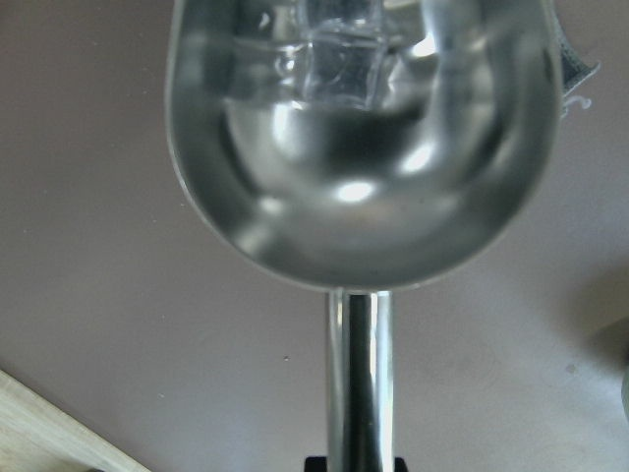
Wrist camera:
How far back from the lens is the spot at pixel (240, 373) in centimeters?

40.9

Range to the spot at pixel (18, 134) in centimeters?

28.9

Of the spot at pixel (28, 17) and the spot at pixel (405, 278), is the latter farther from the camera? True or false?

False

